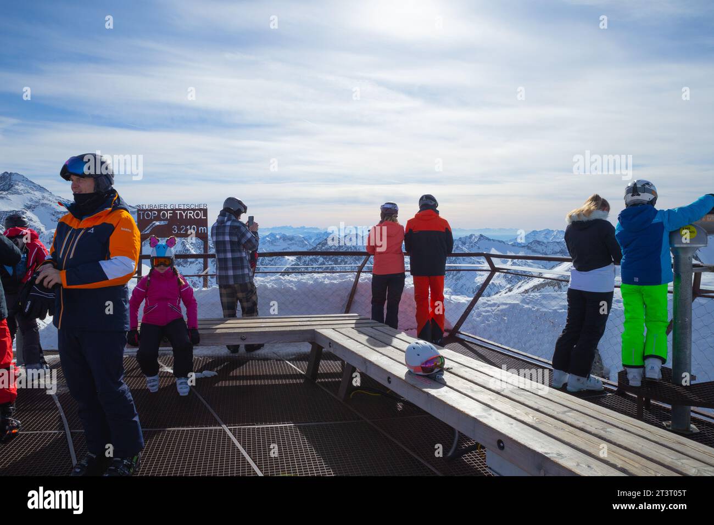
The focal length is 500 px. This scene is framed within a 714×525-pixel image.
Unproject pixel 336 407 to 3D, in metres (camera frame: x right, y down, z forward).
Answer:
(-0.17, 1.21, 4.18)

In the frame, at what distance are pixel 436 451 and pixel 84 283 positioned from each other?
2.39 m

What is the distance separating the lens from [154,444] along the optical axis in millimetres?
3400

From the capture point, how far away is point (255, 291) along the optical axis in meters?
6.03

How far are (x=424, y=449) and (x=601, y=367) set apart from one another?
508 centimetres

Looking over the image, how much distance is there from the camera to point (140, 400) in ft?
14.2

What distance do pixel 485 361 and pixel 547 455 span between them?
141 inches

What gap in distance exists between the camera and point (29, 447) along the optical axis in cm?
336

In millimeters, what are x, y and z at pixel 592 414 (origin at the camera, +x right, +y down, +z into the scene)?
(1196, 774, 2549)

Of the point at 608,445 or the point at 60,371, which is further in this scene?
the point at 60,371

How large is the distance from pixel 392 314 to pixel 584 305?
227 cm

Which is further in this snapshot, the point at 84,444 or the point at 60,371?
the point at 60,371

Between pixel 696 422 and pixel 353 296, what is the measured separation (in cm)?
461

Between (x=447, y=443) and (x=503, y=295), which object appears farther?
(x=503, y=295)

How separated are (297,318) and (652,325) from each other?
11.0 ft

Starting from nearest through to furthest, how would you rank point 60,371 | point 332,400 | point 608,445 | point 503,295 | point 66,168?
1. point 608,445
2. point 66,168
3. point 332,400
4. point 60,371
5. point 503,295

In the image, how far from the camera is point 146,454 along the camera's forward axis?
3252mm

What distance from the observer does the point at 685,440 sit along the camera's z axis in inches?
89.3

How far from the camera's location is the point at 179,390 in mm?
4422

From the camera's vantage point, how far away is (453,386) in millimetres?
3016

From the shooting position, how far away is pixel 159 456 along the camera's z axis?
323 centimetres

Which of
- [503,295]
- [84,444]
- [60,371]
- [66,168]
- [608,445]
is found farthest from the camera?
[503,295]

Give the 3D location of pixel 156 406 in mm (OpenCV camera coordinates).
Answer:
(-1668, 1201, 4180)
